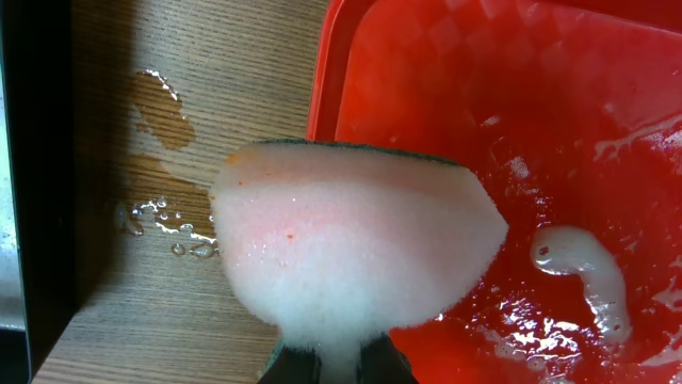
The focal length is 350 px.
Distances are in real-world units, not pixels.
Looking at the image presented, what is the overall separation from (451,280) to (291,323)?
36mm

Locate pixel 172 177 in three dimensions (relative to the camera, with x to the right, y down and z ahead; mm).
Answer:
(-81, -7, 165)

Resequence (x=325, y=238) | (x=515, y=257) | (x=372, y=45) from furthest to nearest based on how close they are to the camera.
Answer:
1. (x=515, y=257)
2. (x=372, y=45)
3. (x=325, y=238)

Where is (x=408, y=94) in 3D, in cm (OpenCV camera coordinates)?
(3.0, -4.5, 15.7)

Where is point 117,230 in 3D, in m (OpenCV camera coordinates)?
(-0.112, 0.019, 0.172)

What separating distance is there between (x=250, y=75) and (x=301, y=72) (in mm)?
22

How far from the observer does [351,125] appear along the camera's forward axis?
0.160 meters

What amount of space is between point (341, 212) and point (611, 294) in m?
0.206

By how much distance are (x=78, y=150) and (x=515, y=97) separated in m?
0.203

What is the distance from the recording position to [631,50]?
155 millimetres

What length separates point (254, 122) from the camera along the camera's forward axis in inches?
6.25

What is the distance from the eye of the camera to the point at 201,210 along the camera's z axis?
0.171 m

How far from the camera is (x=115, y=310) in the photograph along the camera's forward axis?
7.38 inches

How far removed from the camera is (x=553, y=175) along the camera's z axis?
0.173 m

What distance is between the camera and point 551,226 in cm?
18.2

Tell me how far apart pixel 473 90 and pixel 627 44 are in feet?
0.234

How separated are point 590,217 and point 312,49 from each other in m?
0.165

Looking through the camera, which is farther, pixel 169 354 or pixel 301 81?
pixel 169 354

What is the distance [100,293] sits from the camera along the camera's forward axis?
0.183 m

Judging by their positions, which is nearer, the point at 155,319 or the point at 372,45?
the point at 372,45

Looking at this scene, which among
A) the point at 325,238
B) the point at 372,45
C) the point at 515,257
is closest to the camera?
the point at 325,238

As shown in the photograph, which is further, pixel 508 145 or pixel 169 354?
pixel 169 354

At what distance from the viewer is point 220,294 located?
0.189 meters
